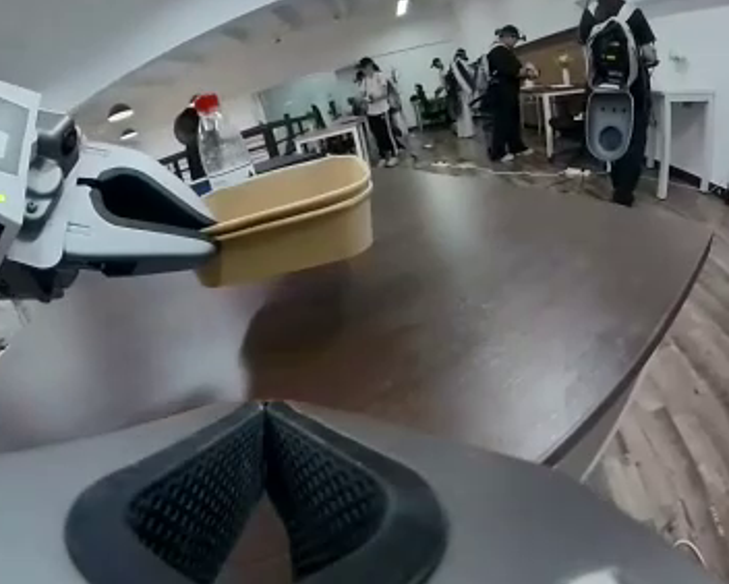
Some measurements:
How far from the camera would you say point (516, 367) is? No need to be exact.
20 centimeters or so.

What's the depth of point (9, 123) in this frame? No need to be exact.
7 centimeters from the camera.

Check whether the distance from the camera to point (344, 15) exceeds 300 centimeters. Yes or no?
Yes.

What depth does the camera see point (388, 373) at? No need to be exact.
About 22 centimeters from the camera.

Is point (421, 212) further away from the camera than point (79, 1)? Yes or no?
No.

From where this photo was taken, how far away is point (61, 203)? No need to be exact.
Around 11 centimeters.

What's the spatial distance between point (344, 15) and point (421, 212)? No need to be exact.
Around 529 centimeters.

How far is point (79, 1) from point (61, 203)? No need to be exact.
About 418 centimeters apart.

